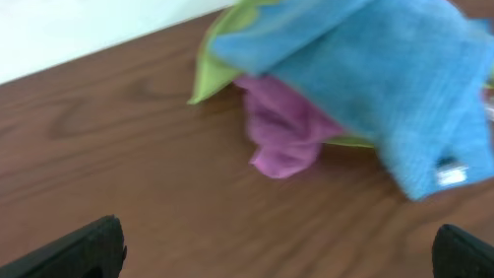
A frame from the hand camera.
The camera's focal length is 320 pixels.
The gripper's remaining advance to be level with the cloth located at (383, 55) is 19.2 centimeters.
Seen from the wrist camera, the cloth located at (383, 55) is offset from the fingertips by 8.6 centimeters right.
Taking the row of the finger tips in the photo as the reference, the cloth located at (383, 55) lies above it.
